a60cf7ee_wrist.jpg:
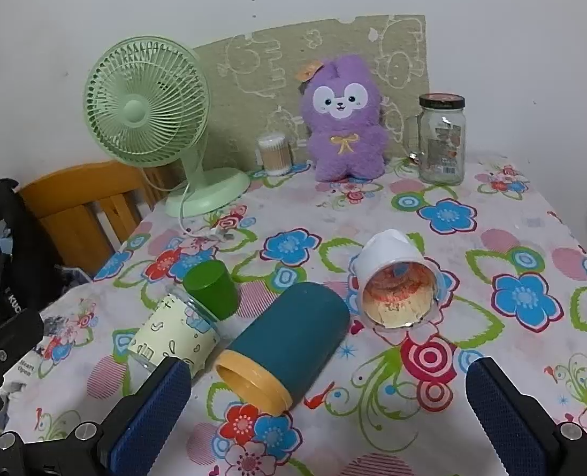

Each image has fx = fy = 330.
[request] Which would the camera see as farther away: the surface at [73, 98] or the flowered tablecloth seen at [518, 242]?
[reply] the surface at [73, 98]
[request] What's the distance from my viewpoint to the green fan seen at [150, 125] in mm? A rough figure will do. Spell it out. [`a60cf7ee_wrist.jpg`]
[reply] four hundred thirty-five millimetres
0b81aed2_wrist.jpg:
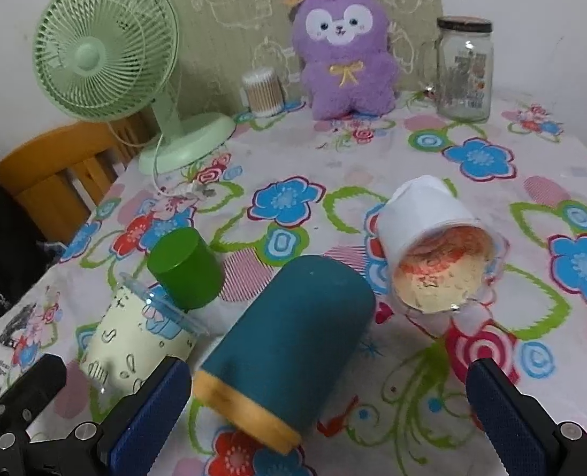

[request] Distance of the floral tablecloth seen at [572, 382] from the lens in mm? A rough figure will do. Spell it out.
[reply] one hundred thirty-two millimetres
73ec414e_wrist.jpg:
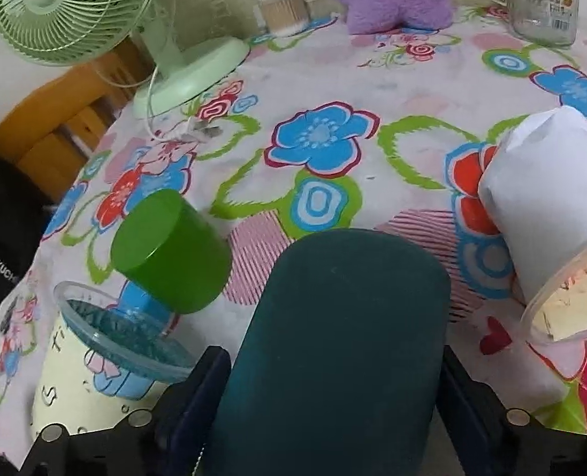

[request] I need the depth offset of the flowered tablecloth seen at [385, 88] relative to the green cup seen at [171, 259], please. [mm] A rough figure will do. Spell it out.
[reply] eighty-seven millimetres
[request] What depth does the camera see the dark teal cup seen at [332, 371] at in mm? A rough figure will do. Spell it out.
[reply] seventy-five millimetres
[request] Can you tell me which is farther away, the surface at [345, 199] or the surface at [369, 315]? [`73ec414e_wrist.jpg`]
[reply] the surface at [345, 199]
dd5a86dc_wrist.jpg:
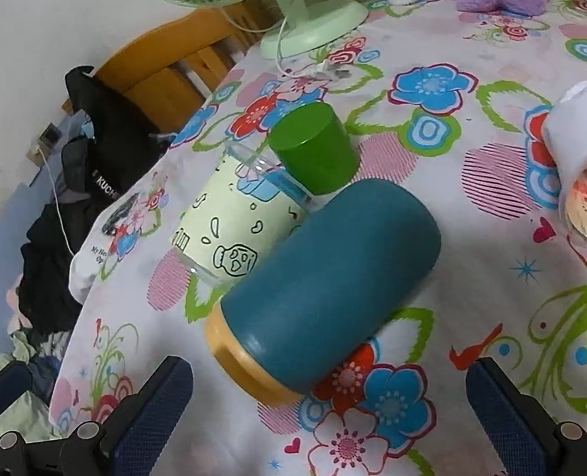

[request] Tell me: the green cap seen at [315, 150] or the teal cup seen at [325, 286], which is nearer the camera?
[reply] the teal cup
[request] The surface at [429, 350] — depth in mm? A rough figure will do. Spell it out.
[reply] one hundred forty-two millimetres
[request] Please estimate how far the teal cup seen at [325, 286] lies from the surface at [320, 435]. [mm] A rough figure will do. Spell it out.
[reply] eighty-one millimetres
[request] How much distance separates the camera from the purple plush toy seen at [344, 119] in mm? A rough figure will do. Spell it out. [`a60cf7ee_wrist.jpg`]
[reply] five hundred three millimetres
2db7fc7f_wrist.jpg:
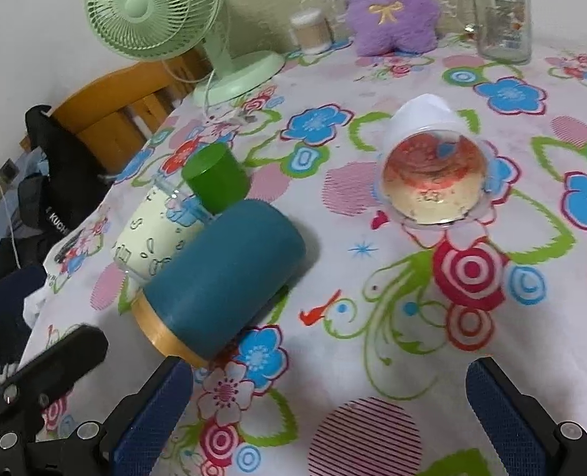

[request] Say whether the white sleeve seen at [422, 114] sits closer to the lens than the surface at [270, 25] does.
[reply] yep
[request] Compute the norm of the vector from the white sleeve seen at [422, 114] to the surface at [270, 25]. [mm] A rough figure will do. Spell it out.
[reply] four hundred eighty-one millimetres
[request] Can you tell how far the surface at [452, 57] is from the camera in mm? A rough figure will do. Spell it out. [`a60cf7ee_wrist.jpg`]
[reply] four hundred eighty-six millimetres
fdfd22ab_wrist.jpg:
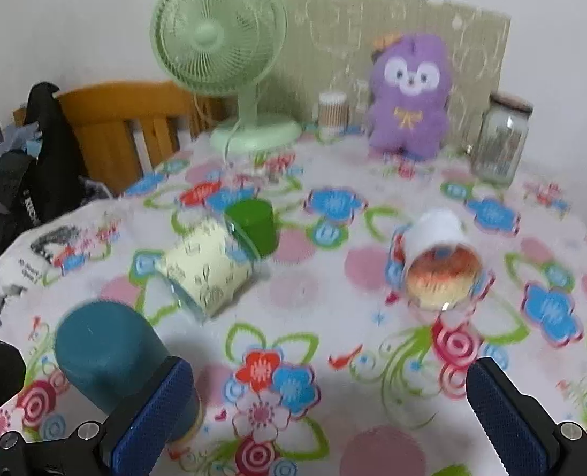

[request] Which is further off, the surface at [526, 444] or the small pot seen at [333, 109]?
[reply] the small pot seen at [333, 109]
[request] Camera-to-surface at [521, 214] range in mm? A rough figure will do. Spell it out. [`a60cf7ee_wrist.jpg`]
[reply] three hundred eighty-one millimetres
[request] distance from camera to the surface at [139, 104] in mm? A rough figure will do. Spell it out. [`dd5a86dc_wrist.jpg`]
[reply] eight hundred forty-nine millimetres
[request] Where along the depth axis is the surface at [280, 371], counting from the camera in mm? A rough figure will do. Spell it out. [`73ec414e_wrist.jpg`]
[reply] seventy-seven millimetres
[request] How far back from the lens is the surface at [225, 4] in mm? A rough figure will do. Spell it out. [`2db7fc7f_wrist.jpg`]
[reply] four hundred eighty-seven millimetres
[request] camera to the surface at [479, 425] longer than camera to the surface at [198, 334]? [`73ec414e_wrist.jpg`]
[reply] nope
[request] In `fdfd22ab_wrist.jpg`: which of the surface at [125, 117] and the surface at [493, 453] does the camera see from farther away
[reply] the surface at [125, 117]
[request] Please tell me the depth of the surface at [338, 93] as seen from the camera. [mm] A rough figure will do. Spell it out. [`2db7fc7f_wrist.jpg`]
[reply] three hundred sixty-nine millimetres
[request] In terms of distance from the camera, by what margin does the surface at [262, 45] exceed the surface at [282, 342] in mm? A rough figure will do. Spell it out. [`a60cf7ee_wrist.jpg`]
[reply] three hundred ten millimetres
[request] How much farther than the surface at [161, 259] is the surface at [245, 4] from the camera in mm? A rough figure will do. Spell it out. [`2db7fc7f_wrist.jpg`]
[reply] two hundred sixty-eight millimetres
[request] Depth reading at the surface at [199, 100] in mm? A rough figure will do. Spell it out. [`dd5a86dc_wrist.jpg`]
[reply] seven hundred eighty-six millimetres
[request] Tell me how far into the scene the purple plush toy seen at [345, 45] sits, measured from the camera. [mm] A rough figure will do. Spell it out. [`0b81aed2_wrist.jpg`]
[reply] three hundred seventy-seven millimetres
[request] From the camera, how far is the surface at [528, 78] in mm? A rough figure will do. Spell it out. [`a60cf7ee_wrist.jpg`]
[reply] four hundred sixty-three millimetres
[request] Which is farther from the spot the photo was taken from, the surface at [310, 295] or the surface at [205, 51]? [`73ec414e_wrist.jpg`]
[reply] the surface at [205, 51]
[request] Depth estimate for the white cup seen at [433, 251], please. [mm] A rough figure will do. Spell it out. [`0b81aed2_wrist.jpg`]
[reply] two hundred thirty-one millimetres
